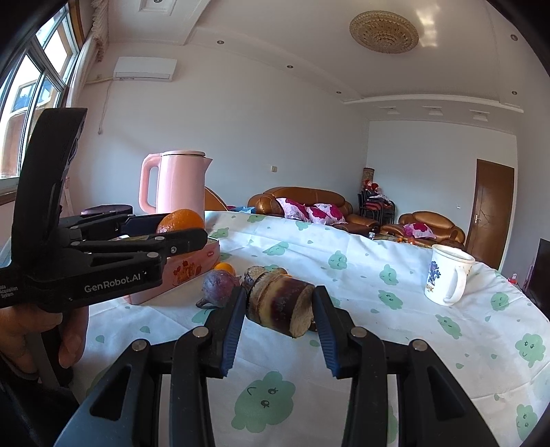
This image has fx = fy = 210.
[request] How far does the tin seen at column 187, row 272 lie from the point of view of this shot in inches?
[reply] 12
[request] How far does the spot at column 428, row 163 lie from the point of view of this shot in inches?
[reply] 127
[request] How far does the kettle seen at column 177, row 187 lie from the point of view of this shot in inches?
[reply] 18
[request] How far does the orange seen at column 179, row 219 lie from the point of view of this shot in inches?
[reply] 6
